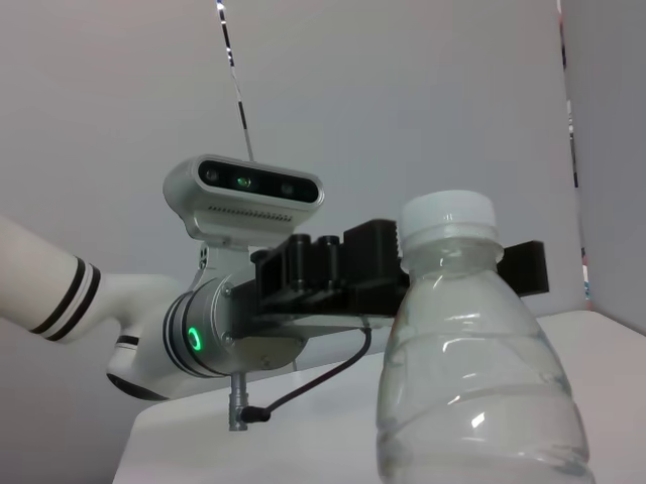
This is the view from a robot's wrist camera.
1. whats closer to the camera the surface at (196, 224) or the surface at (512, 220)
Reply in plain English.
The closer one is the surface at (196, 224).
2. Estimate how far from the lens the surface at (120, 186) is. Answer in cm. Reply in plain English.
The camera is 73.2 cm from the surface at (120, 186).
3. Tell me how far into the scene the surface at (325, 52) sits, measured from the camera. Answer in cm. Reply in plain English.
72.8 cm.
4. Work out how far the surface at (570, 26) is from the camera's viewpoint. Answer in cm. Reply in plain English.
The depth is 73.5 cm.
